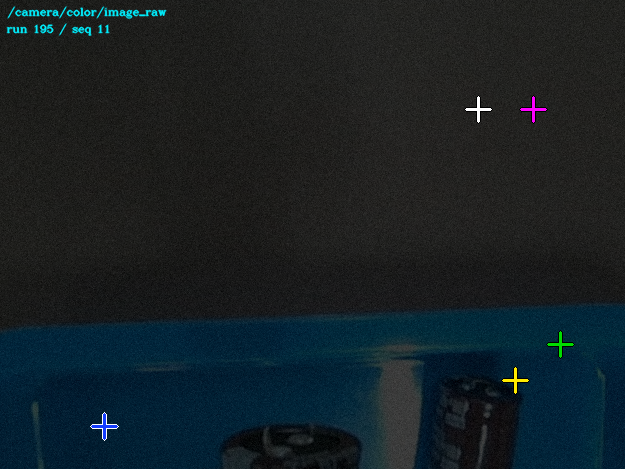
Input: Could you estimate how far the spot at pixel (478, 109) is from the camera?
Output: 25.6 cm
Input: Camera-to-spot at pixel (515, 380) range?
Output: 26.5 cm
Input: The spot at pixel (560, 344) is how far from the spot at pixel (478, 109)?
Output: 8.8 cm
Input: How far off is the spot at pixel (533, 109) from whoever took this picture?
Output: 25.6 cm
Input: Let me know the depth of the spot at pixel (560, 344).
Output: 23.2 cm
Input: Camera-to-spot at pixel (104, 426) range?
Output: 26.2 cm
